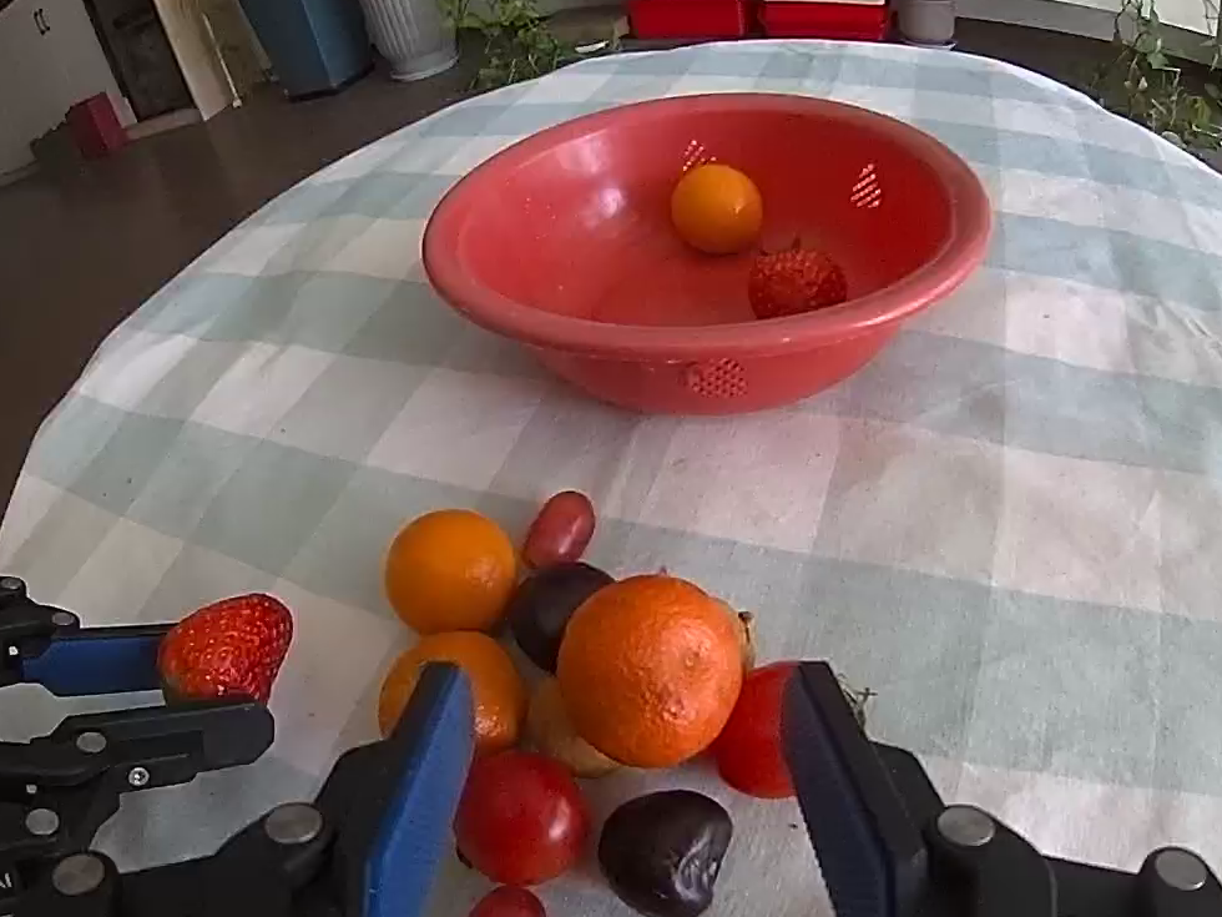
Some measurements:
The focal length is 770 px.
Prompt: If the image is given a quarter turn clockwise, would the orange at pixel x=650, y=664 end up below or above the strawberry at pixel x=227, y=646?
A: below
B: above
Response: A

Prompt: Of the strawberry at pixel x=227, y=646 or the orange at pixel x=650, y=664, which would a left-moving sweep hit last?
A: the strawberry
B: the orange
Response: A

